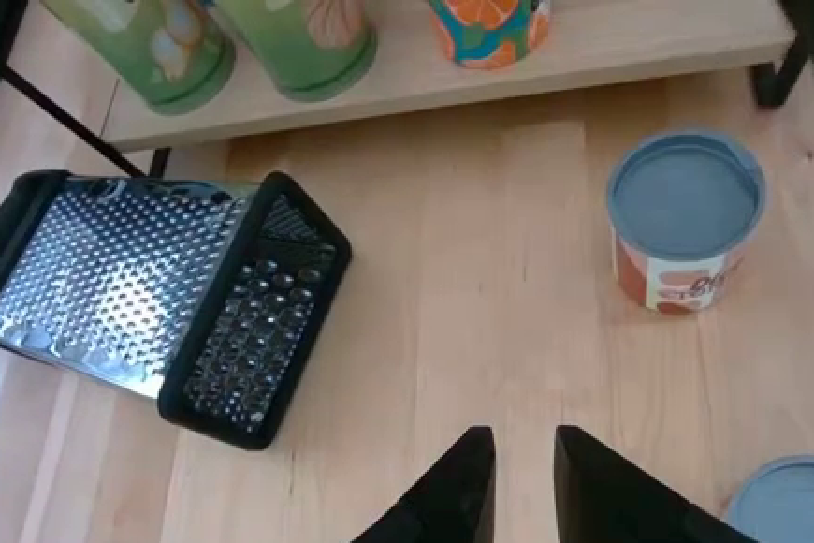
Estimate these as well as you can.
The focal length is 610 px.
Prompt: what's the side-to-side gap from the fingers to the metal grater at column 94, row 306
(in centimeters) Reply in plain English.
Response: I need to move sideways to line up with the metal grater at column 94, row 306, and the move is 19.7 centimeters to the left.

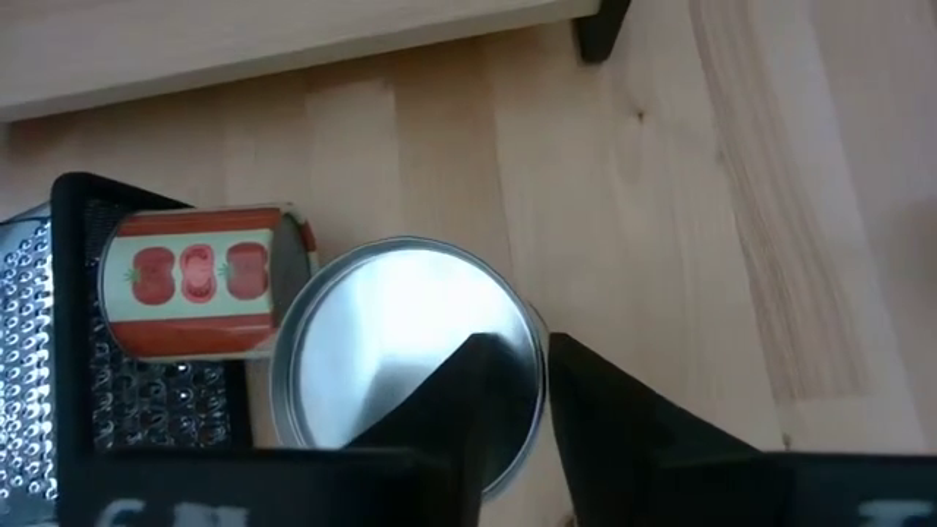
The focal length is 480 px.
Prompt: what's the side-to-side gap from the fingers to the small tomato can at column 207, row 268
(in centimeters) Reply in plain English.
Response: I need to move sideways to line up with the small tomato can at column 207, row 268, and the move is 10.3 centimeters to the left.

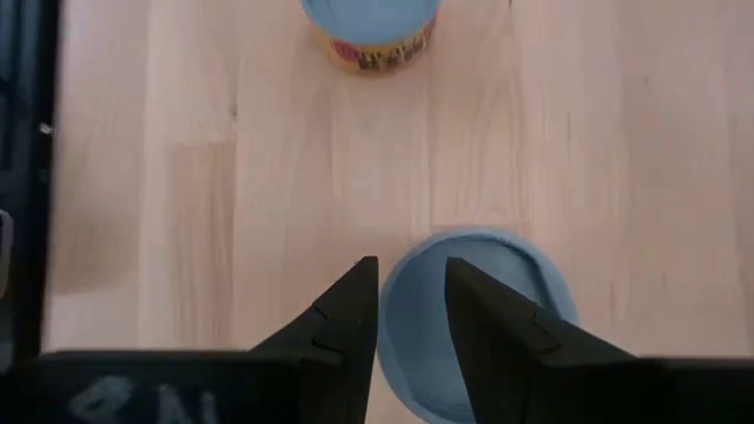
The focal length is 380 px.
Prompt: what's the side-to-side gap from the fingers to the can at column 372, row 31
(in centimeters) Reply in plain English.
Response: I need to move sideways to line up with the can at column 372, row 31, and the move is 1.2 centimeters to the left.

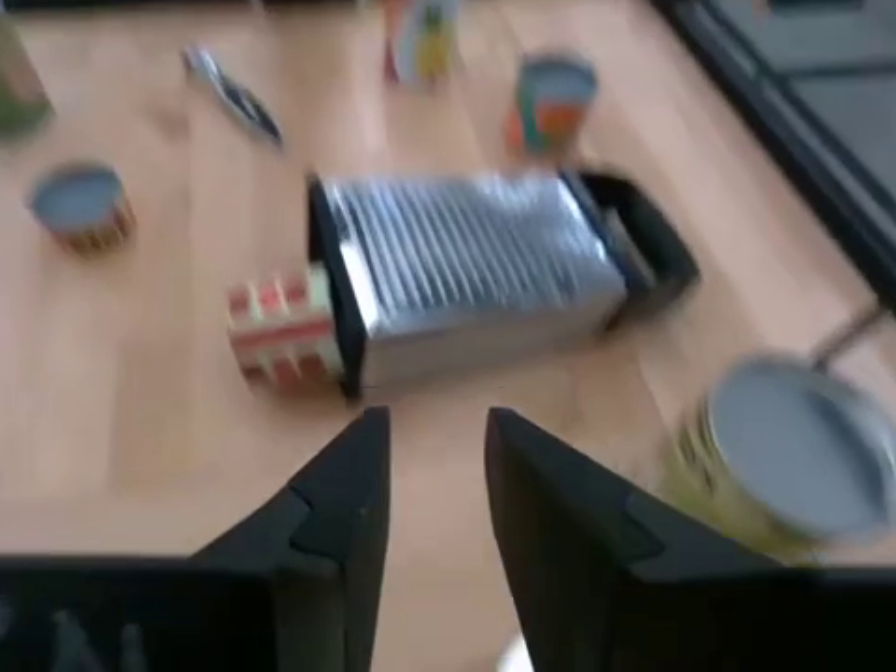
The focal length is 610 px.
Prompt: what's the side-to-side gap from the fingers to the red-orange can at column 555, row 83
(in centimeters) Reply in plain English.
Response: I need to move sideways to line up with the red-orange can at column 555, row 83, and the move is 12.6 centimeters to the right.

